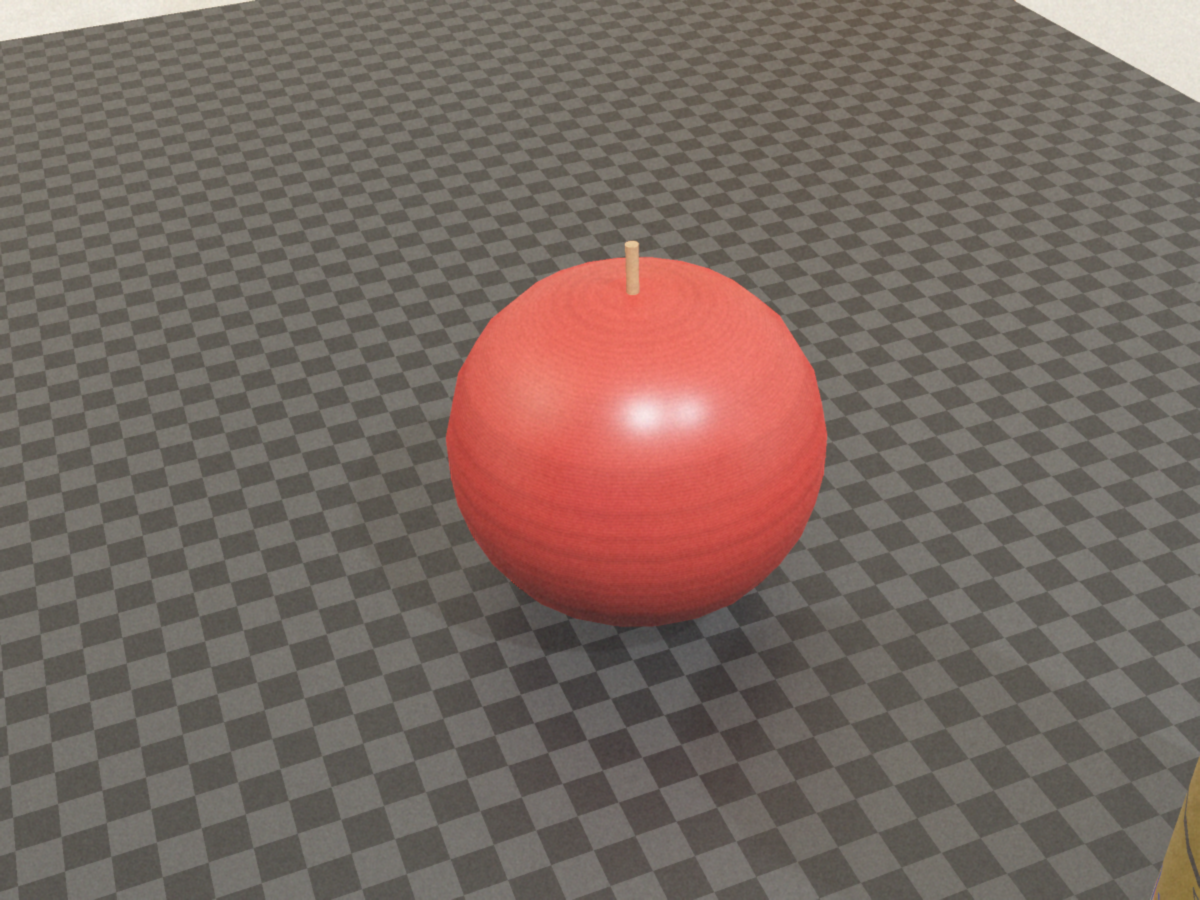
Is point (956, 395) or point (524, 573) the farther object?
point (956, 395)

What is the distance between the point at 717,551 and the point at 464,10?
39.0 centimetres

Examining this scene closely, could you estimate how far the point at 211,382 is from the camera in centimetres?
37.3

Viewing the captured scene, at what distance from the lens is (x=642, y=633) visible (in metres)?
0.294

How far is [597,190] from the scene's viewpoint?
45.3 cm

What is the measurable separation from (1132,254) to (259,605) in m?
0.268

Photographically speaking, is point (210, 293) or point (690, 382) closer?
point (690, 382)

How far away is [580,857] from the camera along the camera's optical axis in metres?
0.250

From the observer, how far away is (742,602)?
0.986 ft

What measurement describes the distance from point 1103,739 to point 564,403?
0.121 metres

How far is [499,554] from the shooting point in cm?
27.2

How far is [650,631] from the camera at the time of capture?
29.4cm

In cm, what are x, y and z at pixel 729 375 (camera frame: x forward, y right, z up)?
(25.6, 2.4, 1.4)

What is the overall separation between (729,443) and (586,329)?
0.111ft

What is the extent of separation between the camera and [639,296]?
265mm

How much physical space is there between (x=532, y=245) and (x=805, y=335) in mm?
93

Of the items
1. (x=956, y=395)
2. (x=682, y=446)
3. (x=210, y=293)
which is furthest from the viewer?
(x=210, y=293)

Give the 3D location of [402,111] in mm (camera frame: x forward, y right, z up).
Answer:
(506, -71, 122)

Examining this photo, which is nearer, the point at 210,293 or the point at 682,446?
the point at 682,446

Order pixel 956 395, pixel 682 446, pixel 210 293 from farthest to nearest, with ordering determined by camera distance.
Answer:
pixel 210 293, pixel 956 395, pixel 682 446

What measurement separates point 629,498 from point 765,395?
0.032 metres

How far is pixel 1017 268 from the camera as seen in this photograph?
0.406 metres

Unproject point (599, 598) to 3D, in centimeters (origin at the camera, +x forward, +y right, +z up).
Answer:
(26.6, 0.0, -2.8)
